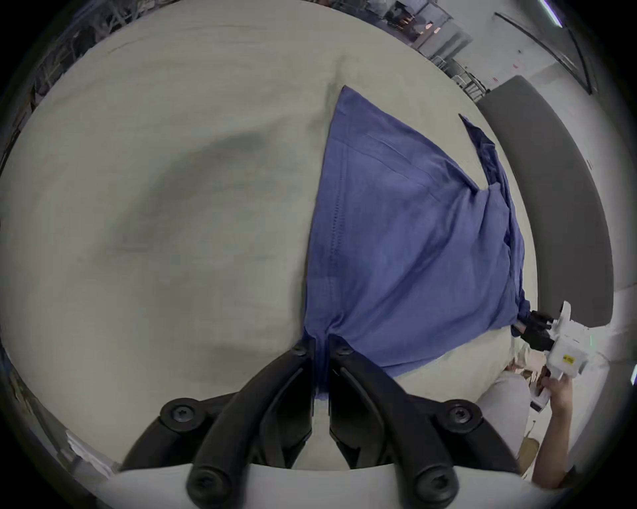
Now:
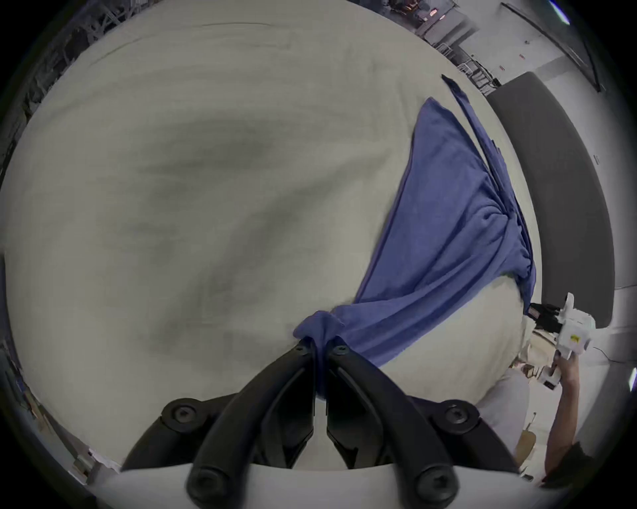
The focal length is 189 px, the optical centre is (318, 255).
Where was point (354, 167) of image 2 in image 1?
[302, 123]
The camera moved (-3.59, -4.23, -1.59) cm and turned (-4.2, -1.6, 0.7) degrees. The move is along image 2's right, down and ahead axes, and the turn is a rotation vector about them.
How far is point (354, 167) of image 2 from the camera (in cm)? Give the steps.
In image 1: (302, 123)
Lens distortion: too large to triangulate
Depth by eye ≈ 12.7 cm
